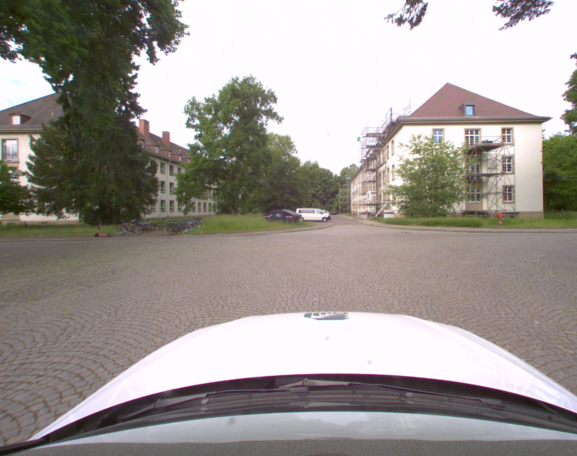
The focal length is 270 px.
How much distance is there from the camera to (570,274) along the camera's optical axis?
18.2 feet

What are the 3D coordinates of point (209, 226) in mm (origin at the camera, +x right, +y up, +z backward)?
(-5982, 190, -22078)

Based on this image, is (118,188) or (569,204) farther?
(569,204)

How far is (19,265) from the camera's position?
10.4 meters

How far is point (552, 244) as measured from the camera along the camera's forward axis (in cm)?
988

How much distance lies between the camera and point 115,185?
86.7 feet

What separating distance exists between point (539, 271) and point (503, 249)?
370cm

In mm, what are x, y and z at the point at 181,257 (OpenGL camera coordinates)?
(-3672, -982, -10153)

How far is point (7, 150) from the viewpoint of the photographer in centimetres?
3832

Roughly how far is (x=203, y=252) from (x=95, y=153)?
20.0 meters

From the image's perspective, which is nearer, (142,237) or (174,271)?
(174,271)

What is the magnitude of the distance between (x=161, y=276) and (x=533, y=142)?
132 feet

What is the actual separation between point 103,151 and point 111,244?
16862 mm

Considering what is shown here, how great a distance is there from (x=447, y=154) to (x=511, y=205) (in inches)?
519

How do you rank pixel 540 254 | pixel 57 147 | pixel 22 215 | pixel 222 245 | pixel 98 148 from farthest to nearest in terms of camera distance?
pixel 22 215
pixel 57 147
pixel 98 148
pixel 222 245
pixel 540 254

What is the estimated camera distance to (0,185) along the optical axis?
26.2 metres

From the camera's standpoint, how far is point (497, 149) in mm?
28863

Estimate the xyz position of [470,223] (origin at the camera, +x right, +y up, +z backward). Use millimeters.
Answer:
(14381, 293, -19639)

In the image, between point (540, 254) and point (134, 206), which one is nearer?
point (540, 254)

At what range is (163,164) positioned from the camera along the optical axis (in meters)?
53.6

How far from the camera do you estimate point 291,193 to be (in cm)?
6014

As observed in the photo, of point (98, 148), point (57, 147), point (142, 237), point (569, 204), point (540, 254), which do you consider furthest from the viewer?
point (569, 204)

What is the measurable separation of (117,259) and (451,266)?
422 inches
